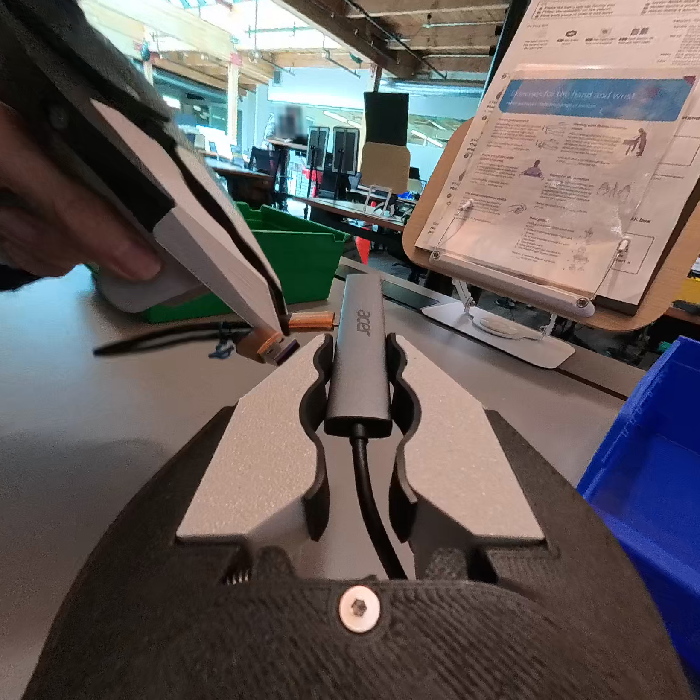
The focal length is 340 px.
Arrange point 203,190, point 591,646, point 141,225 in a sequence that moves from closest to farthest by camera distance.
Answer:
point 591,646 → point 141,225 → point 203,190

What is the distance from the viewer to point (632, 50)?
1.467 feet

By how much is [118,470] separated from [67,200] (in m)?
0.147

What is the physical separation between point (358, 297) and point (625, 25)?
606 millimetres

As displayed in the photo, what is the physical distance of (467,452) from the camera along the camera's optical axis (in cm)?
7.8

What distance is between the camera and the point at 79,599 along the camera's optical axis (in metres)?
0.053

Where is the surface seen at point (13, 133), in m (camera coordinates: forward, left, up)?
(0.127, 0.115, 0.074)

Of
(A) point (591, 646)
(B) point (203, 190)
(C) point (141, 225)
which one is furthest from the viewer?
(B) point (203, 190)

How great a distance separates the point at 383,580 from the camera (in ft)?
0.557

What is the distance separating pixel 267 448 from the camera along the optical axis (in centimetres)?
8.0

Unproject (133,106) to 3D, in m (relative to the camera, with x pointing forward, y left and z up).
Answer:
(0.150, 0.088, 0.098)

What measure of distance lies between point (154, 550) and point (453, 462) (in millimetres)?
61

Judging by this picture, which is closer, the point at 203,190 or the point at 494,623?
the point at 494,623

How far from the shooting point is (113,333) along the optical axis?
0.341m

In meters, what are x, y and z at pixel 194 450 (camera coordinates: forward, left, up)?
(0.080, 0.036, -0.024)

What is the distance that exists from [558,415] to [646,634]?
36.1cm

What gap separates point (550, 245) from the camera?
0.432 m

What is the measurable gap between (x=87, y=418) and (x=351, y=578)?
20.1 centimetres

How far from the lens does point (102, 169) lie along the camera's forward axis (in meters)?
0.121

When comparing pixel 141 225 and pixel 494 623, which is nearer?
pixel 494 623

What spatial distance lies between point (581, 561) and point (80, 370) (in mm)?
338

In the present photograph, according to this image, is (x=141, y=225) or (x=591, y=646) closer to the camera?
(x=591, y=646)

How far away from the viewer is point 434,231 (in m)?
0.505
